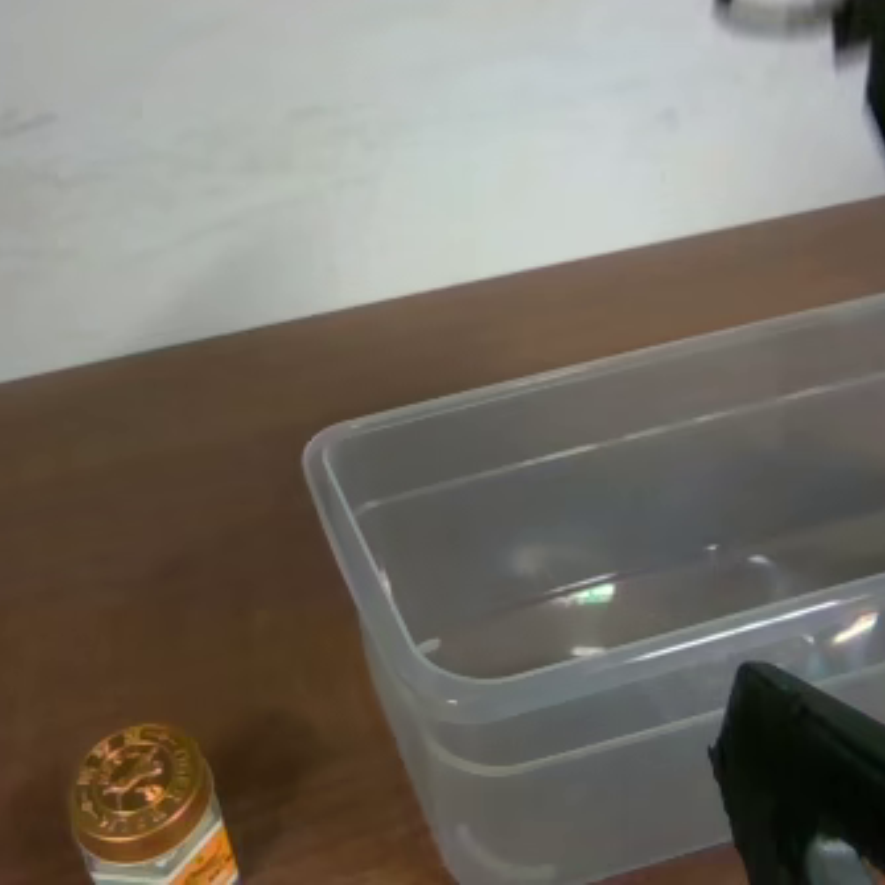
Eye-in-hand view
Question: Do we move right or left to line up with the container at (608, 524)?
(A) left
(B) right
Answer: B

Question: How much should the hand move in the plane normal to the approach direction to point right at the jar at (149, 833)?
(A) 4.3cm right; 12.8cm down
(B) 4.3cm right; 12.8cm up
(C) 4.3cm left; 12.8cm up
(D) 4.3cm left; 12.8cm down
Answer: D

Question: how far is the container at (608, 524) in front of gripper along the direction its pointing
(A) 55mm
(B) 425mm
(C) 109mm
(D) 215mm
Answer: D

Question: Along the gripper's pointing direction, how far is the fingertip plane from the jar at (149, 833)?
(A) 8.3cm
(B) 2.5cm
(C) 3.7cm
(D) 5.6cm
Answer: A

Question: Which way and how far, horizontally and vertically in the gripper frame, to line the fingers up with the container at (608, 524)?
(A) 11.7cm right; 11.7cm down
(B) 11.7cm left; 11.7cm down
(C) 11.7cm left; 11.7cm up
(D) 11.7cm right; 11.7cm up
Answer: A

